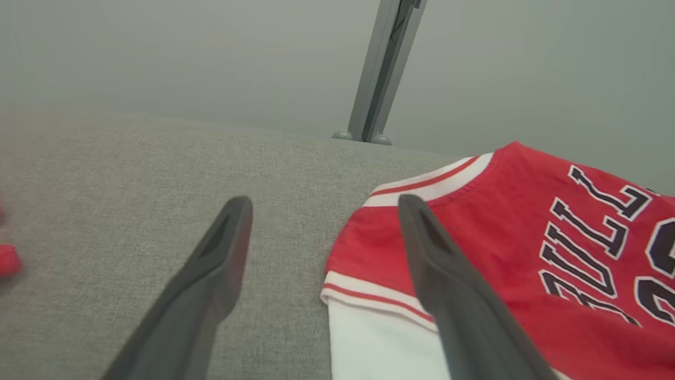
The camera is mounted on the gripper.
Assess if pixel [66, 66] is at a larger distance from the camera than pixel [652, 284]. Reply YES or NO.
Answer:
YES.
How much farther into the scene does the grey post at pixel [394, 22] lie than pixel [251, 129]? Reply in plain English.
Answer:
The grey post at pixel [394, 22] is more remote from the camera than pixel [251, 129] by 20.4 cm.
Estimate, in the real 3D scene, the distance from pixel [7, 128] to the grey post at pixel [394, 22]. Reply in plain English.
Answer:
distance from pixel [7, 128] to the grey post at pixel [394, 22] is roughly 51.1 cm
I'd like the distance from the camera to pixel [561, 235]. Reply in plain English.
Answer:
In camera coordinates, pixel [561, 235] has a depth of 24.9 cm.
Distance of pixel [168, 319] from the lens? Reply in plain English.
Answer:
The camera's distance to pixel [168, 319] comes out to 6.7 cm.
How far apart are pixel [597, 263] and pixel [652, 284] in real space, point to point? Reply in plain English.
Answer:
Pixel [597, 263] and pixel [652, 284] sit about 4.3 cm from each other.
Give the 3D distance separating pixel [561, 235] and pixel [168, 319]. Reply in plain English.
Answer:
Pixel [561, 235] and pixel [168, 319] sit about 25.8 cm from each other.
